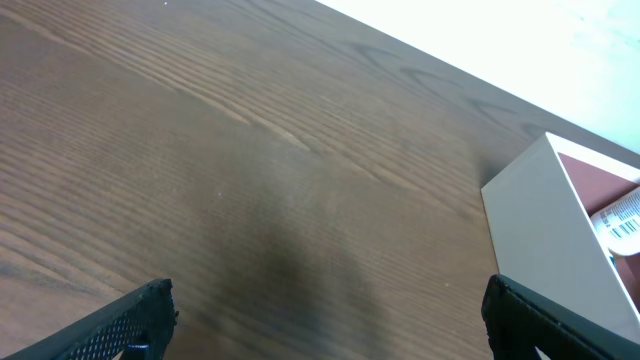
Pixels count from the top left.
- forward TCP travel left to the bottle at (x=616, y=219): 0.20 m
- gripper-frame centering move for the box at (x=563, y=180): 0.19 m right; 0.04 m down
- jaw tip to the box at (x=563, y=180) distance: 0.26 m
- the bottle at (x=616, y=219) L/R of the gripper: right
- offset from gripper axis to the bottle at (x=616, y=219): 0.29 m right; 0.10 m down
